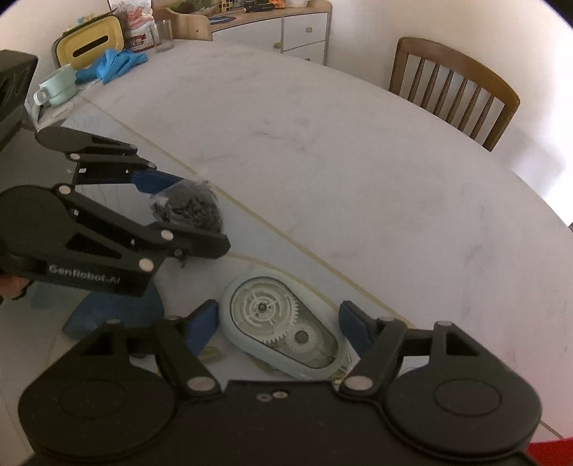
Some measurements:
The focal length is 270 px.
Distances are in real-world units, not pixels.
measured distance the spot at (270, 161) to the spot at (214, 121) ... 10.0 cm
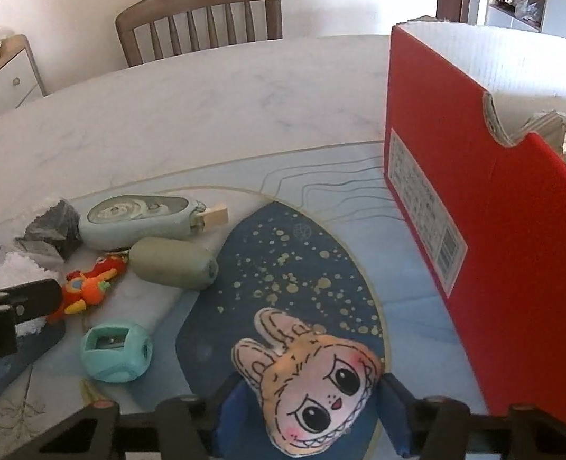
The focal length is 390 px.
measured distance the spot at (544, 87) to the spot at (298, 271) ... 21.0 cm
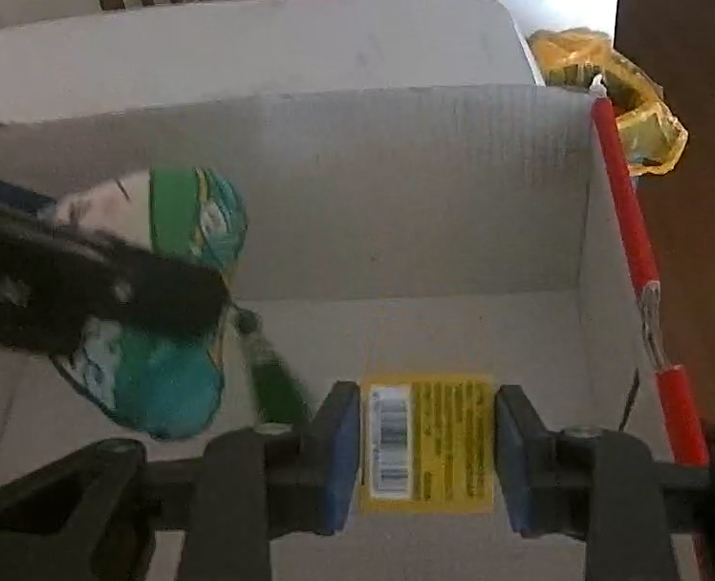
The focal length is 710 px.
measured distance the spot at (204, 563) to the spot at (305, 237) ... 24.7 cm
